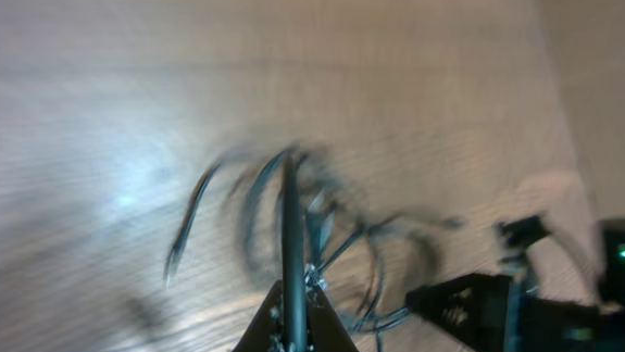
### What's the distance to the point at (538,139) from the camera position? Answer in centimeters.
64.0

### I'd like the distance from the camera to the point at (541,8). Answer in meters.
0.710

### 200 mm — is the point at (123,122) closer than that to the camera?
Nope

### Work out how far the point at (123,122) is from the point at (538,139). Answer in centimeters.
66.5

